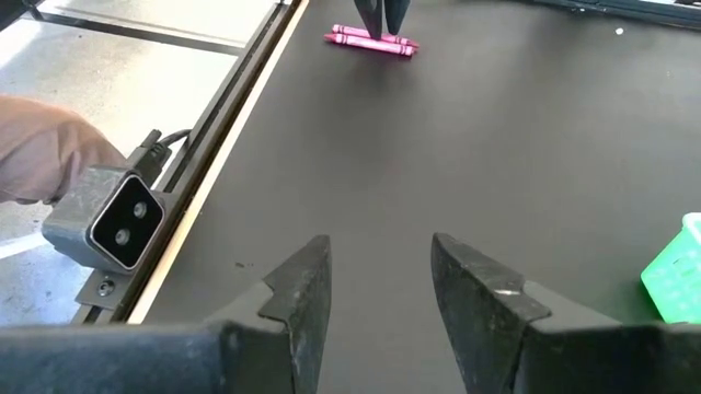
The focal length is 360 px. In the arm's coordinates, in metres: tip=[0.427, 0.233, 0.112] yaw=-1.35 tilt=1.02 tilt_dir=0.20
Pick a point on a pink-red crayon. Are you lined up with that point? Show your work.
Pink-red crayon: at (346, 39)
Spot straight below the gripper: (363, 353)
Gap right in the picture ~ -0.012 m
Gap up in the picture ~ 0.292 m
Picture right, in the arm's axes = (cos(yaw), sin(yaw)) = (cos(-1.35), sin(-1.35)) = (0.219, -0.976)
Picture up, in the arm's axes = (-sin(yaw), cos(yaw)) = (0.976, 0.219)
Move = gap right * picture right + gap up * picture up = -0.012 * (0.219, -0.976) + 0.292 * (0.976, 0.219) = (0.282, 0.076) m
Goal = tip + move = (0.427, 0.233) + (0.282, 0.076) = (0.709, 0.309) m
Distance to move = sqrt(0.282**2 + 0.076**2) = 0.292 m
Lined up (within 0.02 m)? 0.292 >= 0.02, so no
